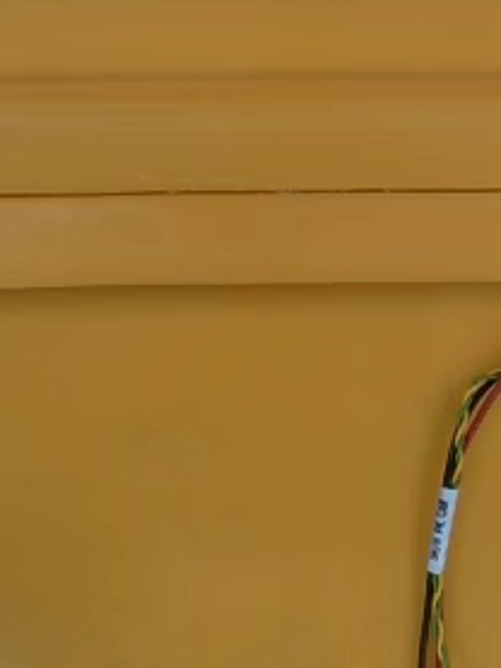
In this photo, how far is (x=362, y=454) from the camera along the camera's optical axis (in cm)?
23.6

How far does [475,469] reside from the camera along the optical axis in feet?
0.769

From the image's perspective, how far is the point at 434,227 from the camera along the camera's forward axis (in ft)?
0.520

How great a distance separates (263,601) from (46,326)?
8.9cm

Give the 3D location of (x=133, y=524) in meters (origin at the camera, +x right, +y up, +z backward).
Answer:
(-0.029, -0.049, -0.244)

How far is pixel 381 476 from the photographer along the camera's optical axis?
23.7 centimetres

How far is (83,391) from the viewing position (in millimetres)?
236

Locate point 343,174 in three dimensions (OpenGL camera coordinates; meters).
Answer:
(0.015, 0.026, -0.158)

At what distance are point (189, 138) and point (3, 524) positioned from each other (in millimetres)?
129

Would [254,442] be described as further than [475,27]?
Yes

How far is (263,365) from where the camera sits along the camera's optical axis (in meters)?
0.232

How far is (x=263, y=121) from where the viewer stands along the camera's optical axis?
6.18 inches

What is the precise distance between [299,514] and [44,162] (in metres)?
0.118

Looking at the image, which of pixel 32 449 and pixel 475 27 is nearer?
pixel 475 27

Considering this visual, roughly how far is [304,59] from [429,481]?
0.106 metres

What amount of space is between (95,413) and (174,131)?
98 mm

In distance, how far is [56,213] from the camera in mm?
162

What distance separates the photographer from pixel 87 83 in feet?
0.717

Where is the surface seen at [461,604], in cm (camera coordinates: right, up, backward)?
(5.6, -7.1, -24.3)

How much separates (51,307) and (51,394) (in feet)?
0.071
